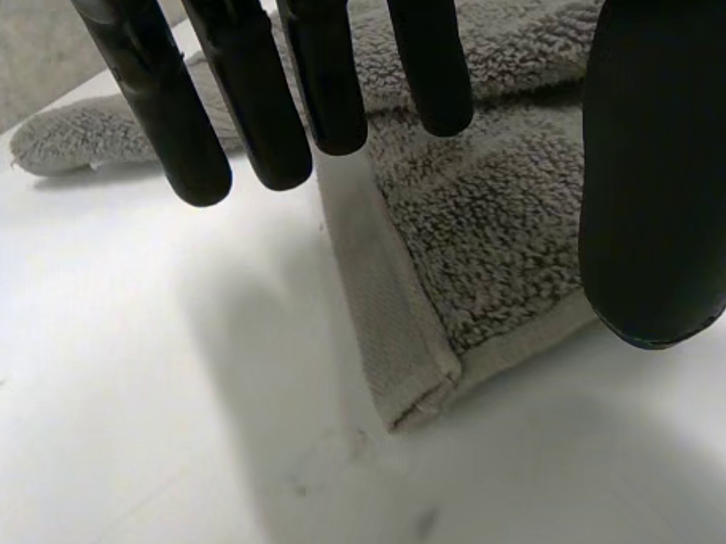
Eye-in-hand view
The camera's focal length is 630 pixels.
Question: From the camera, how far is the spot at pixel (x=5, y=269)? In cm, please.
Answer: 30.2 centimeters or so.

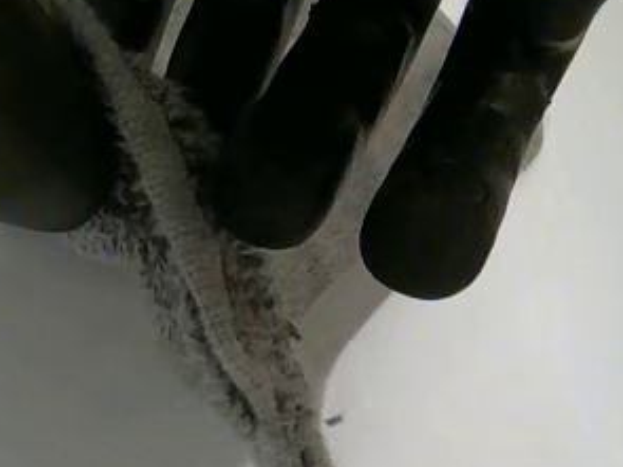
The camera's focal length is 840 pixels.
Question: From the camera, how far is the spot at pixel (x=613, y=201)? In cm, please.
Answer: 46.5 centimeters or so.

